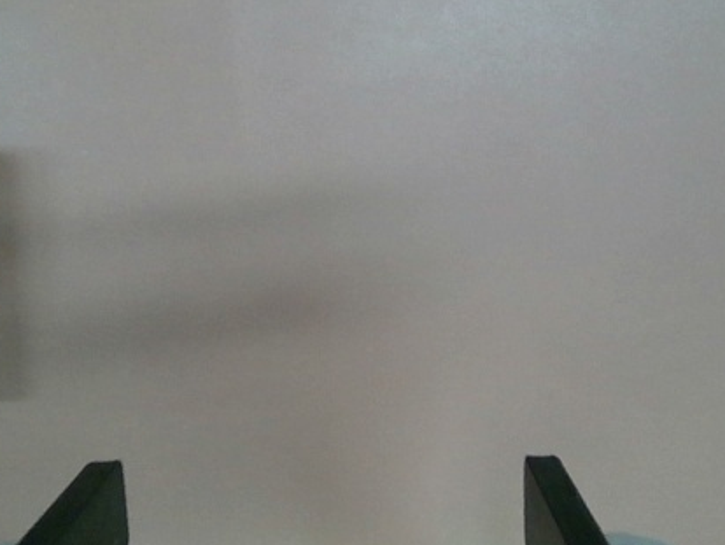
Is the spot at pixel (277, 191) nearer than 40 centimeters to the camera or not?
Nope.

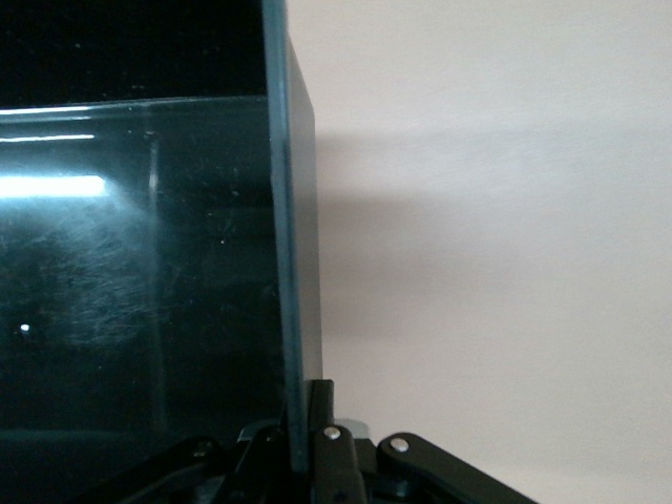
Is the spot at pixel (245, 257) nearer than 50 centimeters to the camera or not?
Yep.

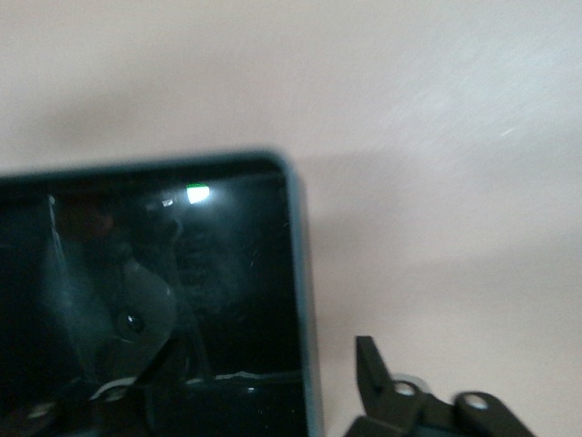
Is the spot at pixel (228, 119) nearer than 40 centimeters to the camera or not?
Yep.

